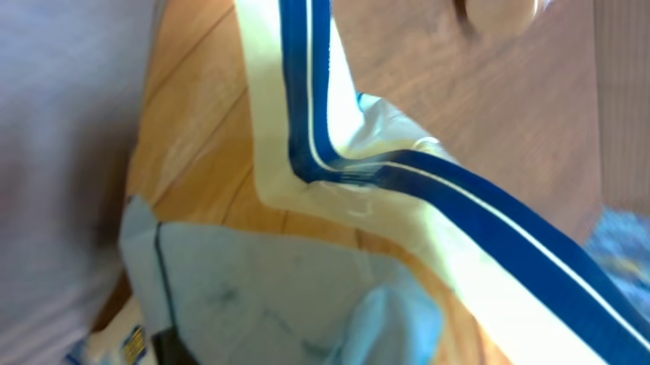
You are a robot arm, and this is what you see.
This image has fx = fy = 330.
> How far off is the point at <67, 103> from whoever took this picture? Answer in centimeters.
It's roughly 13.7cm from the lens.
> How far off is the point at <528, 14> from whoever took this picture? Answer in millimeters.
Depth: 228mm.
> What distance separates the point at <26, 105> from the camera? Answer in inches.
Approximately 5.1in.
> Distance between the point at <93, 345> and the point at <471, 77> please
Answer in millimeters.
~317mm
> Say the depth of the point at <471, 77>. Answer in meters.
The camera is 0.281m from the point at <471, 77>.
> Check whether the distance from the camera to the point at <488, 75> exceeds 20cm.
Yes
